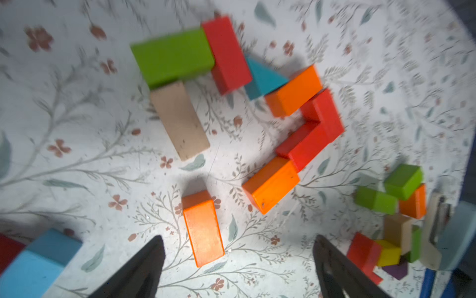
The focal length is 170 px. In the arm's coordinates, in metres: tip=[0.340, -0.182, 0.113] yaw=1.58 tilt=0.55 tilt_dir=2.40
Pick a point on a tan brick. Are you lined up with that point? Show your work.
Tan brick: pixel (180, 119)
Spot straight below the gripper: (208, 198)
Offset right in the image ≈ -0.024 m
Offset up in the image ≈ 0.070 m
Image right, in the arm's axes = (cos(yaw), sin(yaw)) = (cos(1.58), sin(1.58)) = (-0.009, 1.000)
Image up, in the arm's axes = (-sin(yaw), cos(yaw)) = (-1.000, -0.009)
Move = offset right × image right + offset up × image up = -0.024 × (-0.009, 1.000) + 0.070 × (-1.000, -0.009) = (-0.070, -0.025) m
Goal = tip + move = (0.340, -0.182) + (-0.070, -0.025) = (0.270, -0.207) m
Length of the move = √((-0.070)² + (-0.025)²) = 0.074 m
Lined up (within 0.02 m)? 0.074 ≥ 0.02, so no
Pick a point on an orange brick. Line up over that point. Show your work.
Orange brick: pixel (203, 227)
Spot straight below the gripper: (208, 198)
Offset right in the image ≈ -0.005 m
Offset up in the image ≈ -0.025 m
Image right, in the arm's axes = (cos(yaw), sin(yaw)) = (cos(1.58), sin(1.58)) = (-0.009, 1.000)
Image up, in the arm's axes = (-sin(yaw), cos(yaw)) = (-1.000, -0.009)
Move = offset right × image right + offset up × image up = -0.005 × (-0.009, 1.000) + (-0.025) × (-1.000, -0.009) = (0.025, -0.005) m
Goal = tip + move = (0.340, -0.182) + (0.025, -0.005) = (0.365, -0.187) m
Length of the move = √(0.025² + (-0.005)²) = 0.025 m
Lined up to begin with (within 0.02 m)? 0.025 ≥ 0.02, so no
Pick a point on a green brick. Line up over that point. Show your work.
Green brick: pixel (172, 56)
Spot straight below the gripper: (208, 198)
Offset right in the image ≈ -0.030 m
Offset up in the image ≈ 0.117 m
Image right, in the arm's axes = (cos(yaw), sin(yaw)) = (cos(1.58), sin(1.58)) = (-0.009, 1.000)
Image up, in the arm's axes = (-sin(yaw), cos(yaw)) = (-1.000, -0.009)
Move = offset right × image right + offset up × image up = -0.030 × (-0.009, 1.000) + 0.117 × (-1.000, -0.009) = (-0.117, -0.031) m
Goal = tip + move = (0.340, -0.182) + (-0.117, -0.031) = (0.223, -0.213) m
Length of the move = √((-0.117)² + (-0.031)²) = 0.121 m
Lined up to begin with (within 0.02 m)? 0.121 ≥ 0.02, so no
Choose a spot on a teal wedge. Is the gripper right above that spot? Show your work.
Teal wedge: pixel (265, 77)
Spot straight below the gripper: (208, 198)
Offset right in the image ≈ 0.058 m
Offset up in the image ≈ 0.112 m
Image right, in the arm's axes = (cos(yaw), sin(yaw)) = (cos(1.58), sin(1.58)) = (-0.009, 1.000)
Image up, in the arm's axes = (-sin(yaw), cos(yaw)) = (-1.000, -0.009)
Move = offset right × image right + offset up × image up = 0.058 × (-0.009, 1.000) + 0.112 × (-1.000, -0.009) = (-0.113, 0.057) m
Goal = tip + move = (0.340, -0.182) + (-0.113, 0.057) = (0.227, -0.125) m
Length of the move = √((-0.113)² + 0.057²) = 0.127 m
Lined up (within 0.02 m)? 0.127 ≥ 0.02, so no
